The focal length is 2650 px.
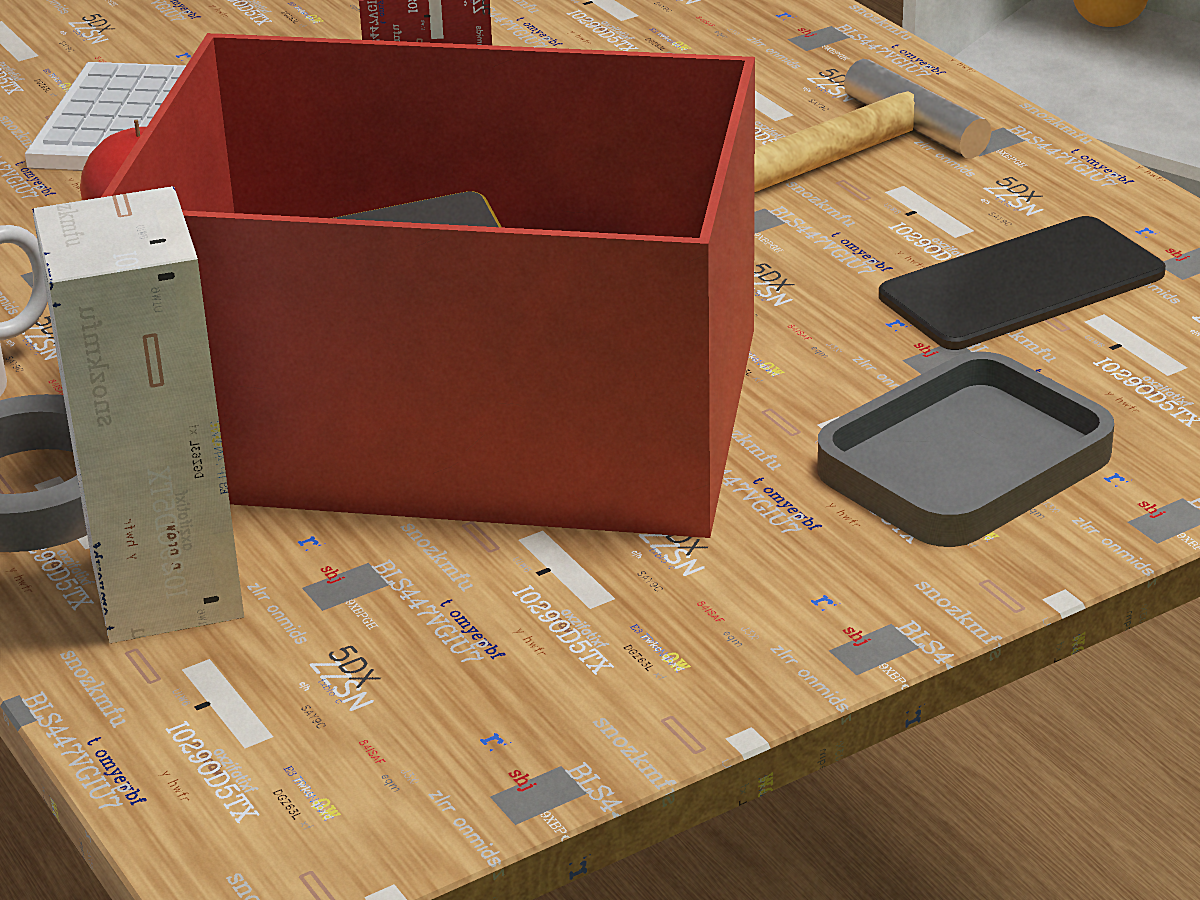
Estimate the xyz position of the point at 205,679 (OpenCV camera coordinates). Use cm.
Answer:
(-18.6, 10.8, 125.2)

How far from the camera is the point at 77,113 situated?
5.609ft

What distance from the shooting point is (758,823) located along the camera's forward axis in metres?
2.243

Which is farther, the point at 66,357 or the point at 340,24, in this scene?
the point at 340,24

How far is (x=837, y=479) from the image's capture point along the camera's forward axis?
53.56 inches

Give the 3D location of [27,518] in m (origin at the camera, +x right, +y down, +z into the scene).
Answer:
(-0.287, 0.034, 1.331)

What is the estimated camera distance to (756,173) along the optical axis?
1.613 m

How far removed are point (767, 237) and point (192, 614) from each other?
0.473 m

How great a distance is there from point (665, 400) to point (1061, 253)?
1.170 feet

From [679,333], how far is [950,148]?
451mm

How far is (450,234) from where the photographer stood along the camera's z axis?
1.258m

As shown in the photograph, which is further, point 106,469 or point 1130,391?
point 1130,391

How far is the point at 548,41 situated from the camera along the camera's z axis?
1.818 metres

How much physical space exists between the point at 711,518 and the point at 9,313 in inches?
18.16

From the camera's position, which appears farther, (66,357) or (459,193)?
(459,193)

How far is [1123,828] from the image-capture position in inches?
87.59

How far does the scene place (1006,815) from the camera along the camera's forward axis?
2.242m
